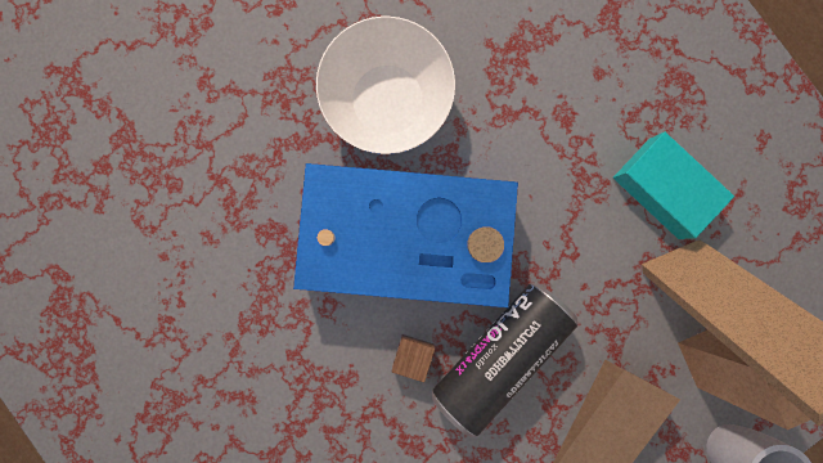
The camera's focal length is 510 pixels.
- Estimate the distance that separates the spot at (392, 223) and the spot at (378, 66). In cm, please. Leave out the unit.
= 16
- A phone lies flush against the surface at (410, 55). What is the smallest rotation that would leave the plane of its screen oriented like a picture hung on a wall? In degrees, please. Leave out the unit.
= 40
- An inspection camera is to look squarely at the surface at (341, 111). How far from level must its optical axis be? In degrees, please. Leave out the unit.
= 39
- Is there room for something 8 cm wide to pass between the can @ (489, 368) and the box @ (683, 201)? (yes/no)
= Yes
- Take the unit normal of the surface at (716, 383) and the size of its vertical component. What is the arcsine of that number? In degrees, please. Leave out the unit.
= 0
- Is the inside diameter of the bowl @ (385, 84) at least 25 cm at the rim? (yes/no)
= No
